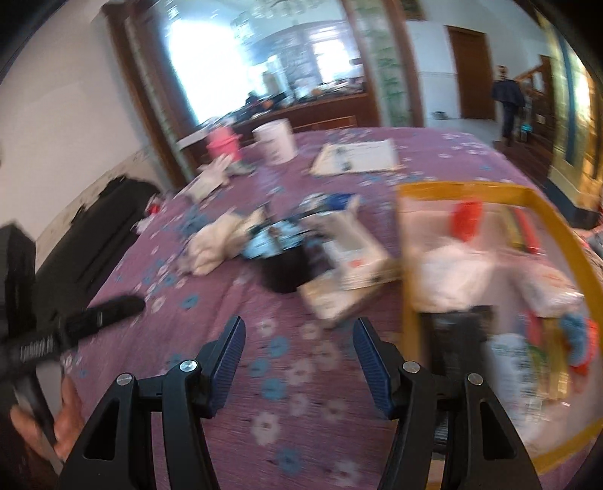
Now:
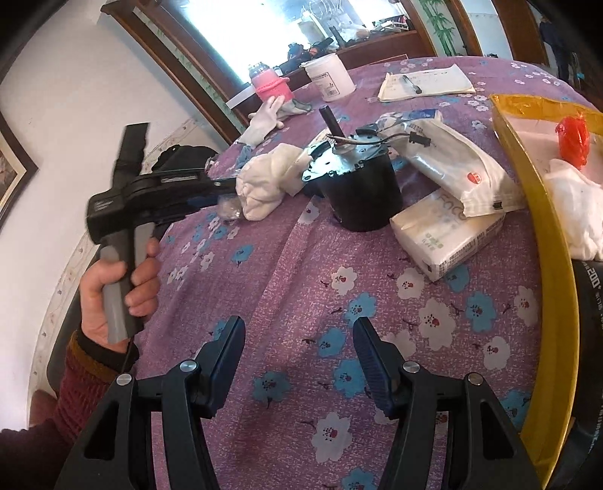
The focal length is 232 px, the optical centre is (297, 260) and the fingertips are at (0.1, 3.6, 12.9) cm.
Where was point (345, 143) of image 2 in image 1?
[273, 232]
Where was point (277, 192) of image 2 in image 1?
[220, 254]
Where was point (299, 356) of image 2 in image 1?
[237, 376]
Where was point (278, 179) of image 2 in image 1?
[221, 245]
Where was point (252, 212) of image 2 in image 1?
[199, 268]
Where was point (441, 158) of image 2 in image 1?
[339, 247]
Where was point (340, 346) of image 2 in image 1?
[266, 369]
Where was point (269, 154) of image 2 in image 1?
[216, 223]
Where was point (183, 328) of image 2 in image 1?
[142, 357]
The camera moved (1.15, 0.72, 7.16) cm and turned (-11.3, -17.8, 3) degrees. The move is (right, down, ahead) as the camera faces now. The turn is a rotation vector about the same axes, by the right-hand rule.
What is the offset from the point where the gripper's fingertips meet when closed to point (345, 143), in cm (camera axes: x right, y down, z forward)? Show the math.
In image 1: (273, 232)
Lens distortion: too large to triangulate
Estimated depth ≈ 14.4 cm
Right of the camera ≈ 3.3 cm
Down from the camera ≈ -8.1 cm
From the fingertips = (right, down, depth) − fingertips = (3.3, -8.1, 14.4) − (0.1, 3.6, 12.9) = (3.2, -11.7, 1.5) cm
Would closing now pinch that exact spot? no
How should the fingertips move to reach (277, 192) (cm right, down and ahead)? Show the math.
In image 1: (220, 254)
Lens distortion: too large to triangulate
Estimated depth ≈ 23.3 cm
Right of the camera ≈ -2.1 cm
Down from the camera ≈ -7.1 cm
From the fingertips = (right, down, depth) − fingertips = (-2.1, -7.1, 23.3) − (0.1, 3.6, 12.9) = (-2.2, -10.7, 10.4) cm
Would closing now pinch that exact spot? no
